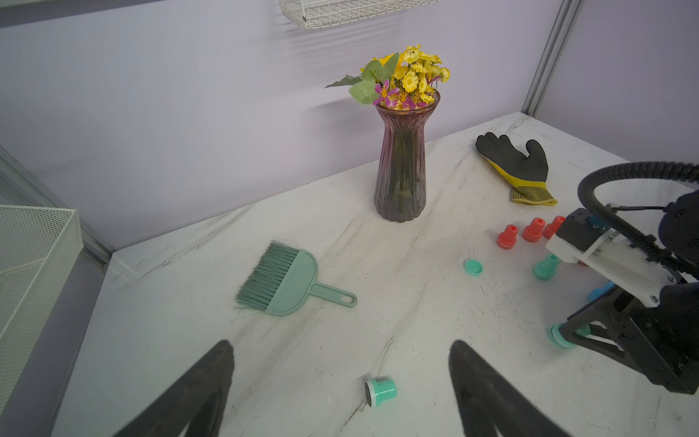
distance from camera to the vase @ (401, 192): 45.2 centimetres
lateral correction for the green brush: left 10.7 centimetres
lateral gap from the fingertips to the vase: right 10.6 centimetres
